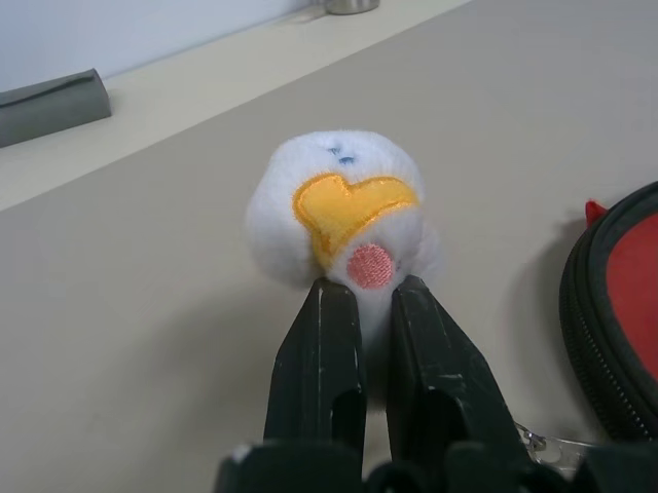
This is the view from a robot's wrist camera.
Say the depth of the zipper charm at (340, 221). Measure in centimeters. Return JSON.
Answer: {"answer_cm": 8.4}
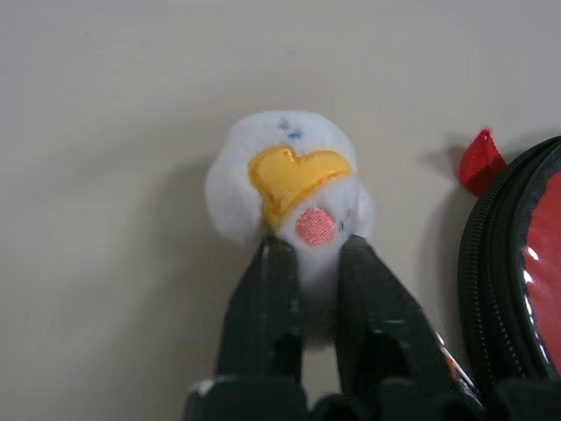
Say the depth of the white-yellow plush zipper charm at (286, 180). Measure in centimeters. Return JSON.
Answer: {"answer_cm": 8.7}
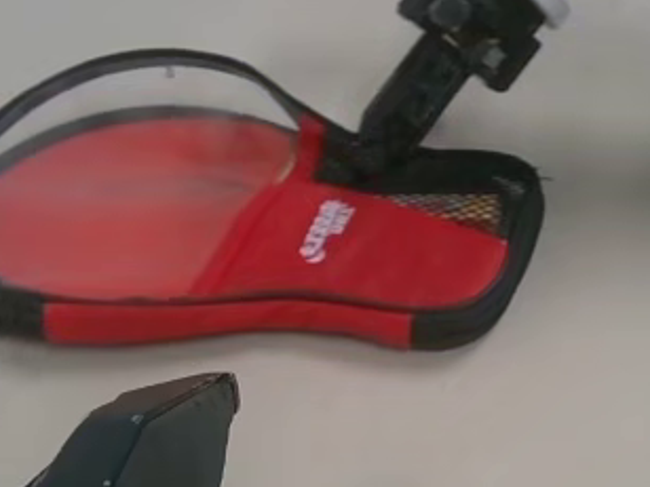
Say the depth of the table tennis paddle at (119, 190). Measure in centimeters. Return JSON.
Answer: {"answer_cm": 40.6}
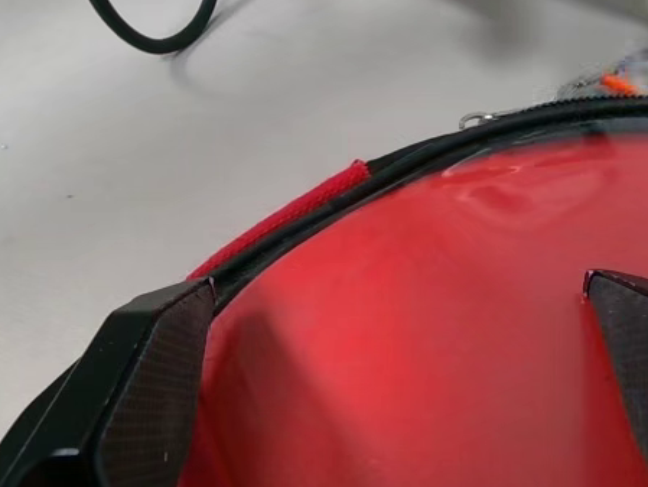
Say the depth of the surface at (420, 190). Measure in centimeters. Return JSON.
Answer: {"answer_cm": 12.2}
